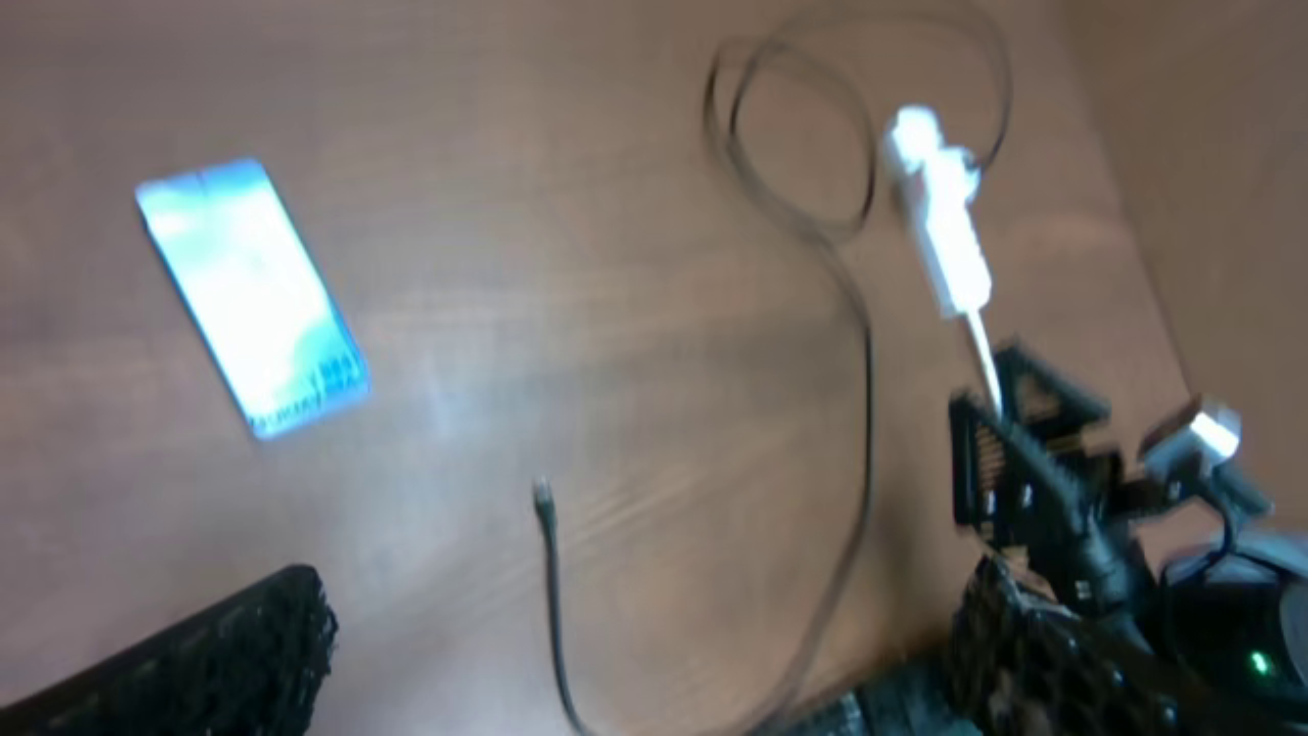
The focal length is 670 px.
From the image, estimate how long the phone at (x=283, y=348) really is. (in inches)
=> around 7.1 inches
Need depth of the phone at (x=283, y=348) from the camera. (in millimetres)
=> About 422 millimetres.
